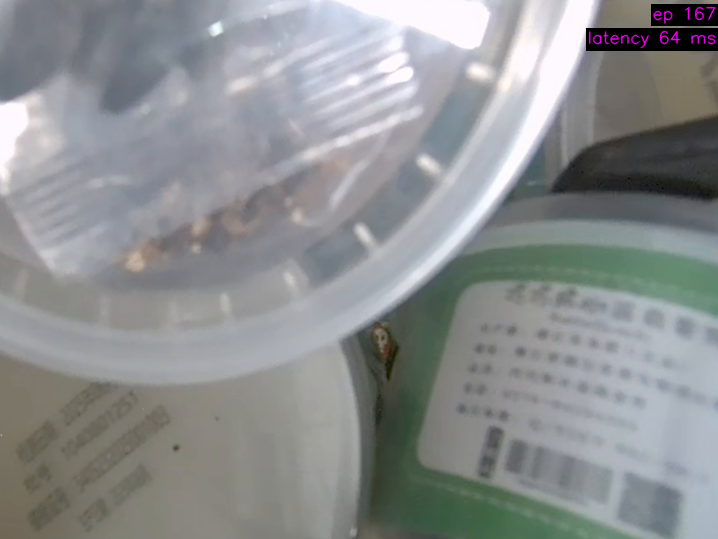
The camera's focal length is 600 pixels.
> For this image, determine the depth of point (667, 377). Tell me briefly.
That's 0.095 m.
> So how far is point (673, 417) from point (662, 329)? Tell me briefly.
They're about 0.011 m apart.
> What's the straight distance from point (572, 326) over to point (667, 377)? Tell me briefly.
I'd say 0.012 m.
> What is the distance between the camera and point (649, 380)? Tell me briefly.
Roughly 0.095 m.
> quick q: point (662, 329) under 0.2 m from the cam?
yes
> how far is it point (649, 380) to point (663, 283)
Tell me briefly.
~0.013 m
